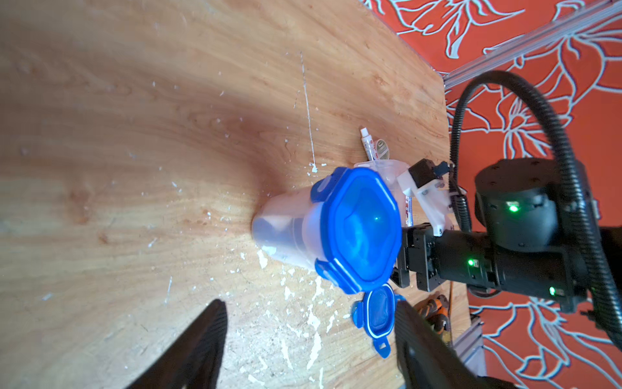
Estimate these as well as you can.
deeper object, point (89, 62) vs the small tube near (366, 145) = the small tube near (366, 145)
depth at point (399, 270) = 27 centimetres
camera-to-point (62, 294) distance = 16 centimetres
